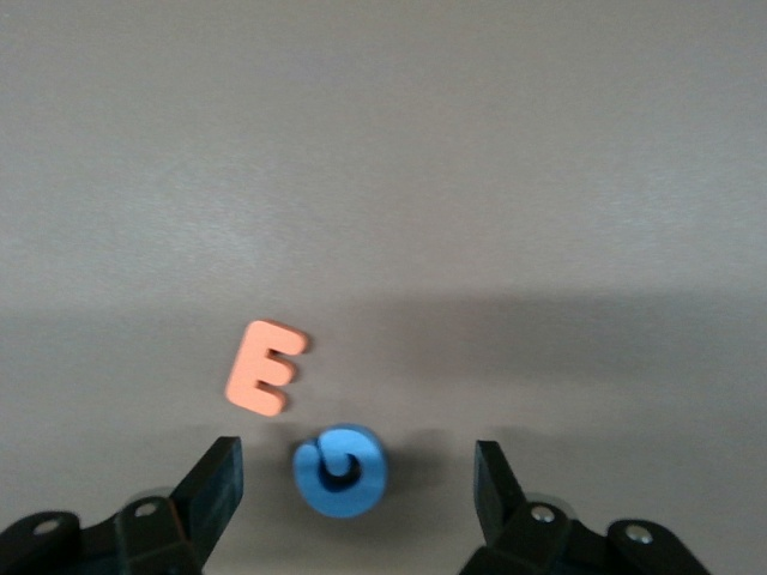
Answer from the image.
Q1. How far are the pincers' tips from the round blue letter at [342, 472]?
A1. 0.6 cm

